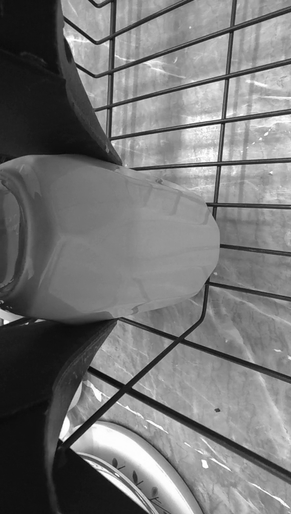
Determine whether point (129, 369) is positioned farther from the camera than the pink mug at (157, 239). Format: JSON {"estimate": true}
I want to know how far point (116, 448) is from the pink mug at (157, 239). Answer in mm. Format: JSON {"estimate_mm": 251}
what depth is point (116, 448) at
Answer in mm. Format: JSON {"estimate_mm": 261}
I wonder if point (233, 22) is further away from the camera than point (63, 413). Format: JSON {"estimate": true}
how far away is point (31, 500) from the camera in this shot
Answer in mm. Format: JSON {"estimate_mm": 41}
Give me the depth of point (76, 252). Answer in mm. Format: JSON {"estimate_mm": 93}
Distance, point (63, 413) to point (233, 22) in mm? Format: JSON {"estimate_mm": 244}
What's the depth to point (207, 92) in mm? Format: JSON {"estimate_mm": 191}
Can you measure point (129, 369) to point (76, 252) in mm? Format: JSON {"estimate_mm": 202}
